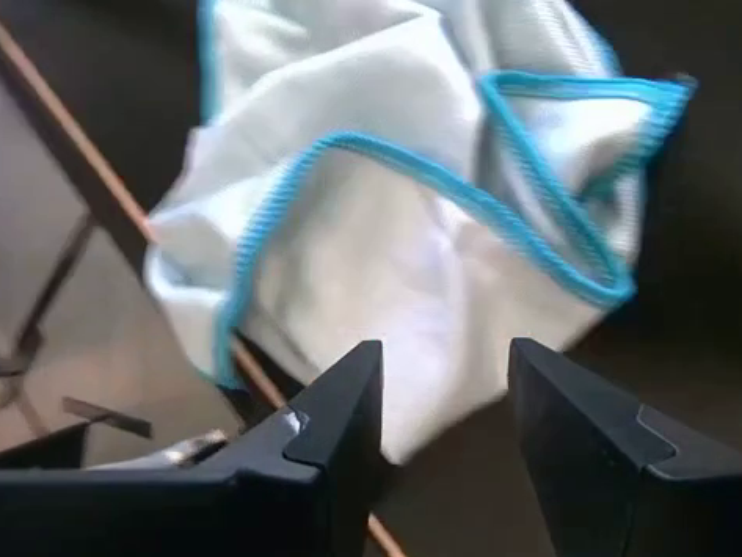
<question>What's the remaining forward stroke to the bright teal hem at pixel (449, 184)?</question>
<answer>Around 2 in to go.</answer>
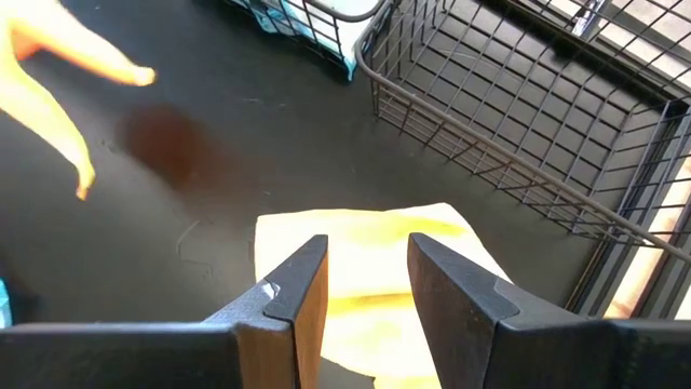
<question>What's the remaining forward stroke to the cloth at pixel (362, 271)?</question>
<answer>Around 7 in to go.</answer>
